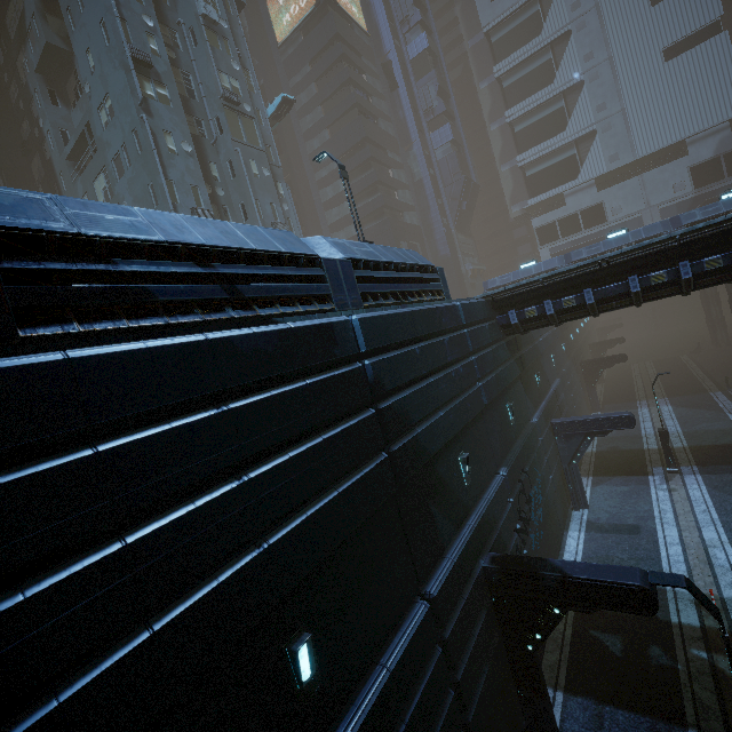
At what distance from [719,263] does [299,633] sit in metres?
14.9

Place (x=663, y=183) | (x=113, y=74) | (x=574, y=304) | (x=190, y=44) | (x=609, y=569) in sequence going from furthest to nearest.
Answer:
(x=663, y=183), (x=190, y=44), (x=113, y=74), (x=574, y=304), (x=609, y=569)

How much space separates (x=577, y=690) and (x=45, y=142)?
42.5m

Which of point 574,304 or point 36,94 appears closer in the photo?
point 574,304

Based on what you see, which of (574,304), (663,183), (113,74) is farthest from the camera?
(663,183)

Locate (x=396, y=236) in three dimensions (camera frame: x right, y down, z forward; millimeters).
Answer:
(3574, -15307, 43156)

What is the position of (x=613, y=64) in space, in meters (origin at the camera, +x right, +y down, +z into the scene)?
(28.20, -34.33, 41.69)

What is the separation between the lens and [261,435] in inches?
199

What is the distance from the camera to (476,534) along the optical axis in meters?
9.73

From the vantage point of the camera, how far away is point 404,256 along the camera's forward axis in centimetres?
1130

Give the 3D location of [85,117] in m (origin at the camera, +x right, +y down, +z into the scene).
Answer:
(-17.39, -15.41, 22.67)

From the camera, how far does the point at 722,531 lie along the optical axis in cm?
1520

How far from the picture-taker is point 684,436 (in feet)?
80.3

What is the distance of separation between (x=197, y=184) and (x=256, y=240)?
62.5 ft

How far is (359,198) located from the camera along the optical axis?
44719mm

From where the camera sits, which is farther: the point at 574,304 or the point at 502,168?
the point at 502,168

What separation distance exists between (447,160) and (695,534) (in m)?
48.3

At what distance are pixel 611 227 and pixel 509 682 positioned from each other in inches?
1978

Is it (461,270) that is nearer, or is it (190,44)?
(190,44)

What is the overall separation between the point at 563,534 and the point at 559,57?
55.0 m

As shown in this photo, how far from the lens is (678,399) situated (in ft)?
103

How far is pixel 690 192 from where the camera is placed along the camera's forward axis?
40031 millimetres

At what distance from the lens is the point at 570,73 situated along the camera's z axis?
145 ft
